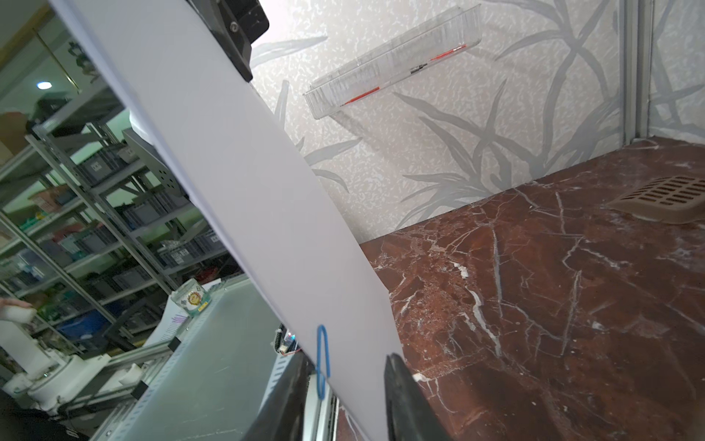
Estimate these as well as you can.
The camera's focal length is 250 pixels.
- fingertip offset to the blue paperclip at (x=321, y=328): Left: 1.0 cm, up: 0.5 cm, forward: 1.1 cm.
